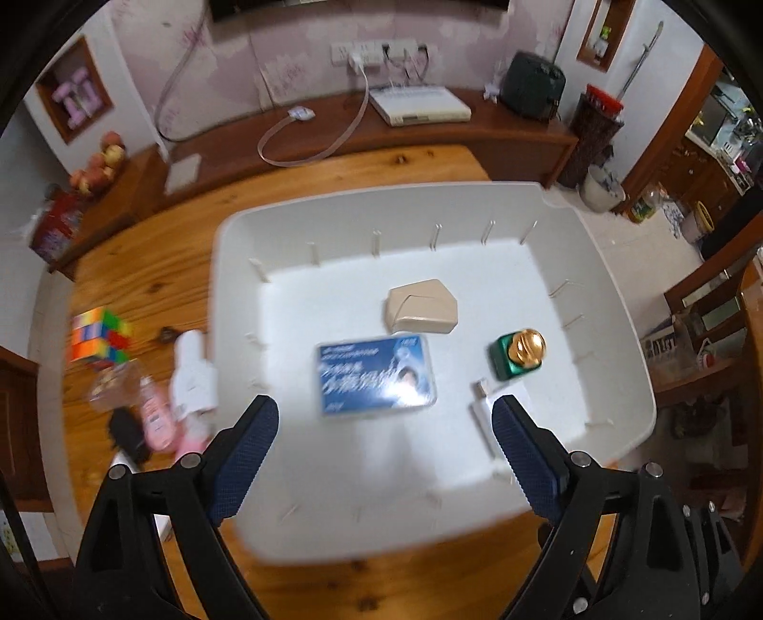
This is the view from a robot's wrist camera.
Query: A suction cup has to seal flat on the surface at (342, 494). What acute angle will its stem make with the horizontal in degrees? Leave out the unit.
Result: 89
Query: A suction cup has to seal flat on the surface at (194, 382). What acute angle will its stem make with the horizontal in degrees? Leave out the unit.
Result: 88
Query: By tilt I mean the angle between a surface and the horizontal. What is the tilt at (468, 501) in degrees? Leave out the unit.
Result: 88
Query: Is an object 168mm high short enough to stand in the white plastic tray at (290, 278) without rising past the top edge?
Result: nope
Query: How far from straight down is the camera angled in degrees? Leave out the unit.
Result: 24
